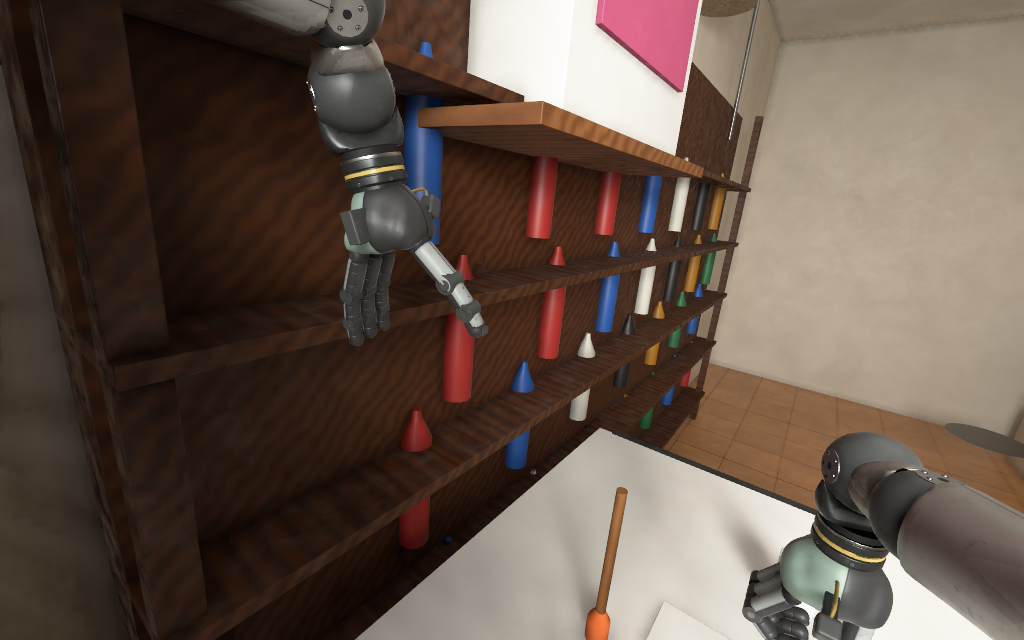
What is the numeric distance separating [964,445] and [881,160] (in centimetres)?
225.9

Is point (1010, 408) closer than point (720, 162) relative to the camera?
No

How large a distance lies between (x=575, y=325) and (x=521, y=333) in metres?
0.33

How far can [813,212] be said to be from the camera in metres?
3.77

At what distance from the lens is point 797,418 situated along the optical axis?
342.5 cm

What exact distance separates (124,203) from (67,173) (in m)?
0.04

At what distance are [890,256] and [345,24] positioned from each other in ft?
14.89

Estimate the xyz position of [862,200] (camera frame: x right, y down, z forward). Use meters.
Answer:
(2.888, -0.985, 3.566)

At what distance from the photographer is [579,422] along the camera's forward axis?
1.71 m

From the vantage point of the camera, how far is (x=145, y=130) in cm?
47.7

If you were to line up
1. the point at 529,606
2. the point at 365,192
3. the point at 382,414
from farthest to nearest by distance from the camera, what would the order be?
the point at 382,414, the point at 529,606, the point at 365,192

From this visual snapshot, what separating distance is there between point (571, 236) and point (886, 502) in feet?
3.48

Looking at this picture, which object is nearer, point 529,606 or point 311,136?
point 311,136

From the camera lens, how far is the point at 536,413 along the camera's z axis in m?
1.11

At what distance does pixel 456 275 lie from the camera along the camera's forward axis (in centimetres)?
43.3

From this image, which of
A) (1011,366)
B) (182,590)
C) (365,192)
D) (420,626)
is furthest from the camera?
(1011,366)

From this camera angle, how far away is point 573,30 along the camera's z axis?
705mm

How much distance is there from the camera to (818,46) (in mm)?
3559

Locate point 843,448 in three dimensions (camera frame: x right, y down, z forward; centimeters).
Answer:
(31.0, 12.0, 40.5)

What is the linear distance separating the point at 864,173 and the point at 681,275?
2.40 m

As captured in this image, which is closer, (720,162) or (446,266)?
(446,266)

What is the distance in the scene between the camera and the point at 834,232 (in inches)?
146.08

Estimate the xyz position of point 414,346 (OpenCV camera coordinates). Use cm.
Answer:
(-20.0, 5.4, 88.6)
